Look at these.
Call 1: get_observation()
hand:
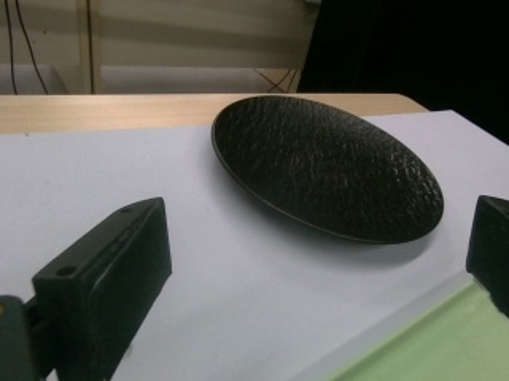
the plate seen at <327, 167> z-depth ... 311 millimeters.
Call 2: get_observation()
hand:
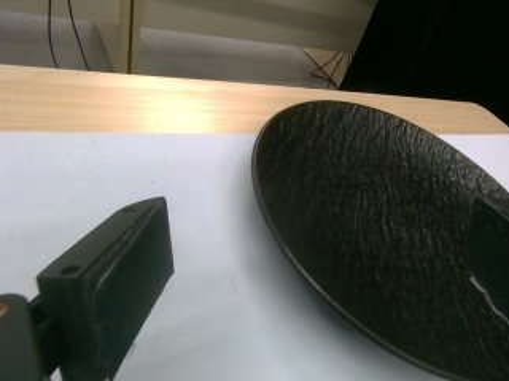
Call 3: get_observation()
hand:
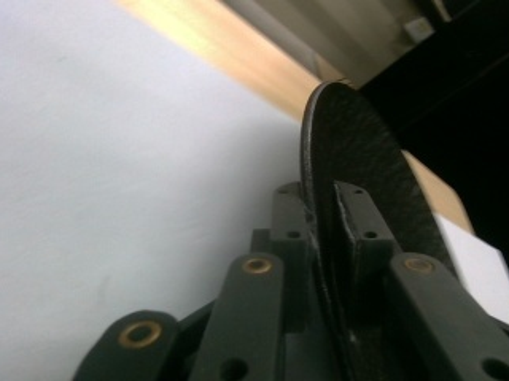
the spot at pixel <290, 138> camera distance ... 183 millimeters.
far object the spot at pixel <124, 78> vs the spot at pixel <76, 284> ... The spot at pixel <124, 78>.
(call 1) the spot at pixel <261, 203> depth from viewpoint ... 261 millimeters.
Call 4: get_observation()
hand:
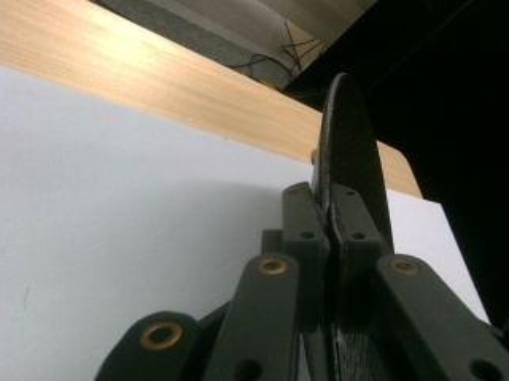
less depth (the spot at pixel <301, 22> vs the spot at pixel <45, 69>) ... The spot at pixel <45, 69>.
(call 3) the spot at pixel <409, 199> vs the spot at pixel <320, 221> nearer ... The spot at pixel <320, 221>.
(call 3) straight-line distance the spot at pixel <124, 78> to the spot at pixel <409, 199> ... 181 millimeters.
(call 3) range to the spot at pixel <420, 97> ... 1254 millimeters.
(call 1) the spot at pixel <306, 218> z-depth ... 233 millimeters.
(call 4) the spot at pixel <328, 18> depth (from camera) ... 1571 millimeters.
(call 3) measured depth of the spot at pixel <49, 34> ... 109 millimeters.
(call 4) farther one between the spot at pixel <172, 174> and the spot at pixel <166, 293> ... The spot at pixel <172, 174>.
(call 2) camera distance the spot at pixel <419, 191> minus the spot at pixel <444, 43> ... -991 millimeters.
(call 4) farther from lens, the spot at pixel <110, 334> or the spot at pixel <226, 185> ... The spot at pixel <226, 185>.
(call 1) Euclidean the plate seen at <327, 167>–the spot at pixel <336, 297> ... 136 millimeters.
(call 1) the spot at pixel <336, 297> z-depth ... 208 millimeters.
